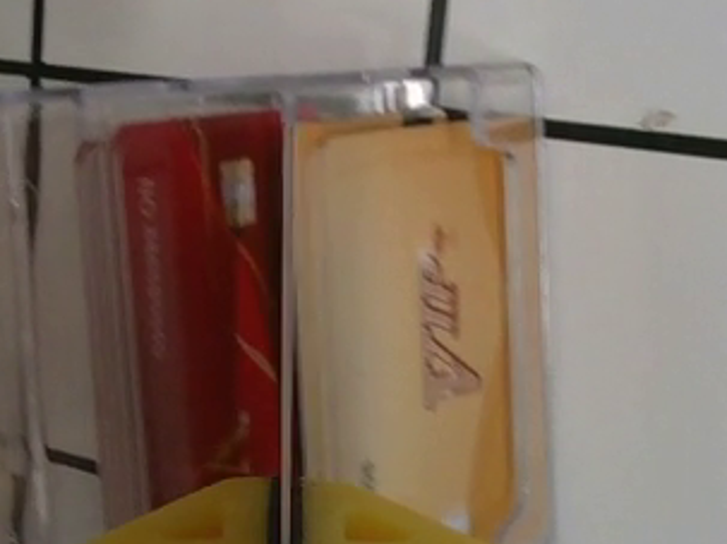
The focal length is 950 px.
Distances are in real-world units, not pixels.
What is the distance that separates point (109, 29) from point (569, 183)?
0.111m

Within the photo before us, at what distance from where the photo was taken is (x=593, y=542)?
20.2cm

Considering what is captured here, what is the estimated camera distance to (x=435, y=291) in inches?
6.65

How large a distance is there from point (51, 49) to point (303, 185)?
4.27 inches

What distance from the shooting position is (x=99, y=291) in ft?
0.450

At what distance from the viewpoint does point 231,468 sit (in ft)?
0.501

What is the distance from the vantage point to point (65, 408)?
23.9 centimetres

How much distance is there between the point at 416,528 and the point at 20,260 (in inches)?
7.09

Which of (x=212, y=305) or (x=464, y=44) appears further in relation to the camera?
(x=464, y=44)

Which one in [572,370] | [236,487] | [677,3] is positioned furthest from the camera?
[572,370]

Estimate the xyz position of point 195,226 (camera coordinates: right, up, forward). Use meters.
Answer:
(-0.026, 0.007, 0.145)

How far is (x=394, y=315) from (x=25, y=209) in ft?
0.383

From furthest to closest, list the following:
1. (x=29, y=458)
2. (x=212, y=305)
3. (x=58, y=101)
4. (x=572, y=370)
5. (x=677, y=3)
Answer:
(x=29, y=458) > (x=58, y=101) > (x=572, y=370) > (x=677, y=3) > (x=212, y=305)

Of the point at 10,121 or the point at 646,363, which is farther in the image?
the point at 10,121

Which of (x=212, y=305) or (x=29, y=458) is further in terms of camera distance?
(x=29, y=458)

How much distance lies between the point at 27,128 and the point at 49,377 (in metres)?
0.064

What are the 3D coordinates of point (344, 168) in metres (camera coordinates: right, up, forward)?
(-0.003, 0.017, 0.151)

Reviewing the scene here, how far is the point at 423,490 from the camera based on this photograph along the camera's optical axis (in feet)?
0.561

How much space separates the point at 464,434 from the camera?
0.178 metres

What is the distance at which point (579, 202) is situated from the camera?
0.620 feet

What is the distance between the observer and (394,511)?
8.7 cm

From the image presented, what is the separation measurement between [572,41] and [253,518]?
130 millimetres

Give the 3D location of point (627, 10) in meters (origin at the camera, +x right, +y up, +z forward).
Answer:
(0.049, 0.049, 0.179)
